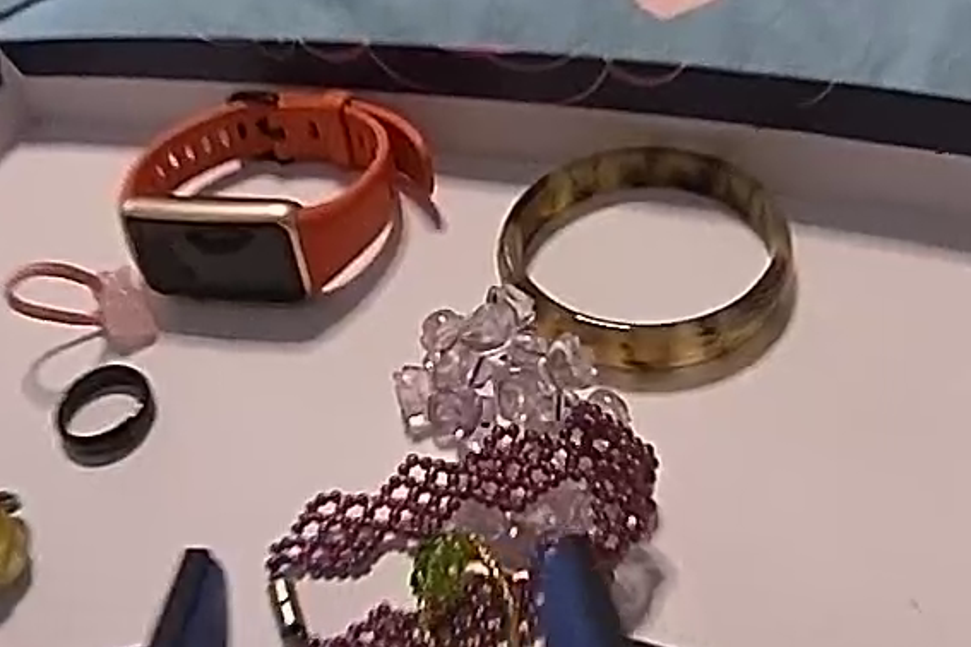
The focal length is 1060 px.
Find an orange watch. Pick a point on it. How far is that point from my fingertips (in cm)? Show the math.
Where the fingertips would meet: at (388, 609), depth ≈ 12.9 cm
Orange watch: at (206, 250), depth ≈ 22.8 cm
Forward = object depth - fingertip depth = 22.8 - 12.9 = 9.9 cm
Right of the fingertips ≈ -3.9 cm
Down from the fingertips ≈ -5.2 cm
Distance = sqrt(forward^2 + right^2 + down^2) = sqrt(9.9^2 + (-3.9)^2 + (-5.2)^2) = 11.8 cm
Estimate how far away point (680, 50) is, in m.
0.398
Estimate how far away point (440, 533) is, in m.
0.176
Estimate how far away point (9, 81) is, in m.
0.309
